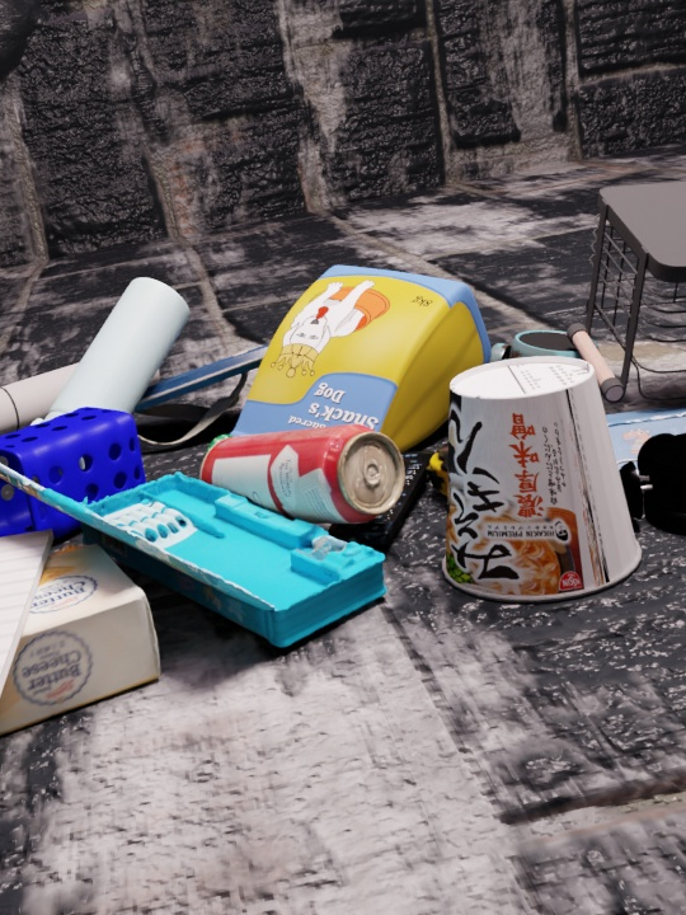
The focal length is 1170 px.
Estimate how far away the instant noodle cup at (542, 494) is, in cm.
72.1
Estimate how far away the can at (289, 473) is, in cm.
82.7
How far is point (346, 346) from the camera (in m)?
0.959
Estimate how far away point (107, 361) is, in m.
1.040
